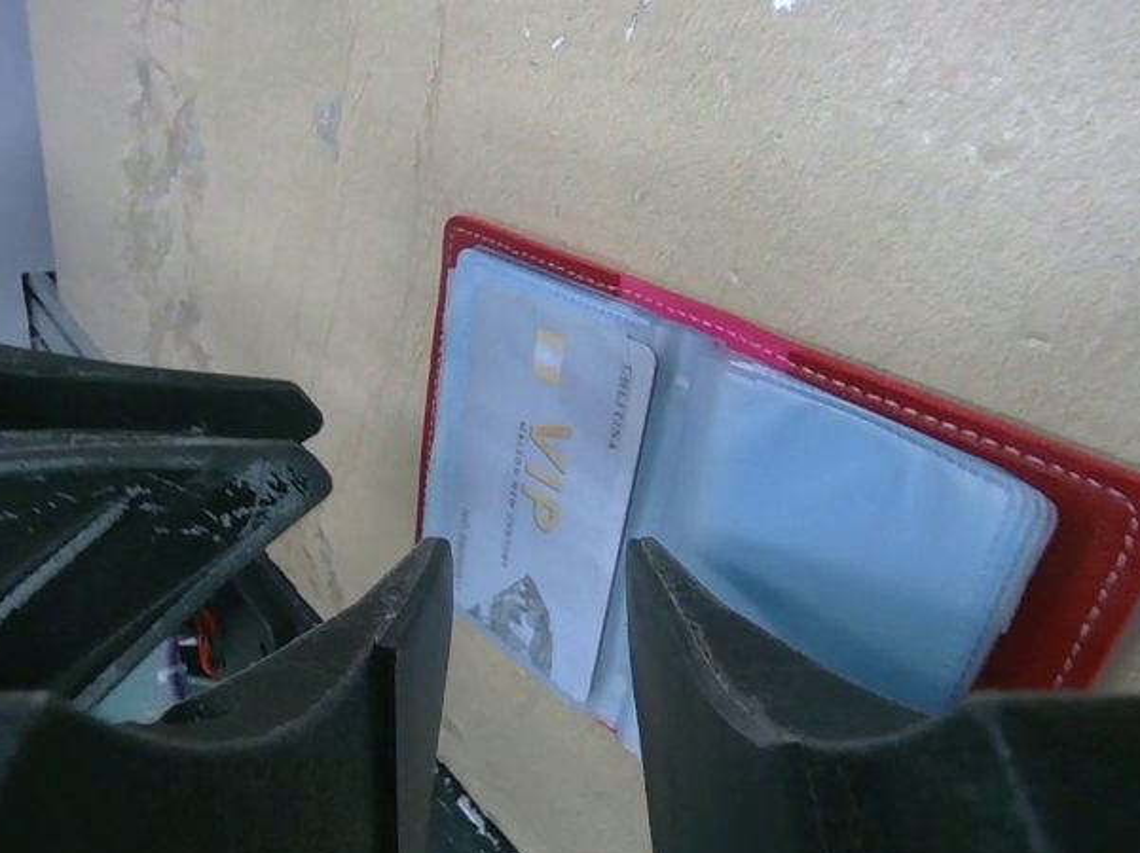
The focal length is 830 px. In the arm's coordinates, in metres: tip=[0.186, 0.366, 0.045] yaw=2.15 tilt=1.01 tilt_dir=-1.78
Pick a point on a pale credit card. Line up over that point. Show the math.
Pale credit card: at (556, 389)
Where the gripper would land: (637, 522)
Error right in the image ≈ -0.022 m
Error up in the image ≈ 0.025 m
Image right, in the arm's axes = (cos(yaw), sin(yaw)) = (cos(2.15), sin(2.15)) = (-0.547, 0.837)
Image up, in the arm's axes = (-sin(yaw), cos(yaw)) = (-0.837, -0.547)
Move = error right * image right + error up * image up = -0.022 * (-0.547, 0.837) + 0.025 * (-0.837, -0.547) = (-0.009, -0.032) m
Goal = tip + move = (0.186, 0.366) + (-0.009, -0.032) = (0.177, 0.334) m
Distance to move = sqrt((-0.009)^2 + (-0.032)^2) = 0.033 m
Lined up before the move (within 0.02 m)? 0.033 >= 0.02, so no
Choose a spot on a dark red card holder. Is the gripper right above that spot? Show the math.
Dark red card holder: at (1114, 503)
Where the gripper would land: (637, 522)
Error right in the image ≈ 0.079 m
Error up in the image ≈ 0.020 m
Image right, in the arm's axes = (cos(yaw), sin(yaw)) = (cos(2.15), sin(2.15)) = (-0.547, 0.837)
Image up, in the arm's axes = (-sin(yaw), cos(yaw)) = (-0.837, -0.547)
Move = error right * image right + error up * image up = 0.079 * (-0.547, 0.837) + 0.020 * (-0.837, -0.547) = (-0.060, 0.055) m
Goal = tip + move = (0.186, 0.366) + (-0.060, 0.055) = (0.126, 0.421) m
Distance to move = sqrt((-0.060)^2 + 0.055^2) = 0.081 m
Lined up (within 0.02 m)? 0.081 >= 0.02, so no
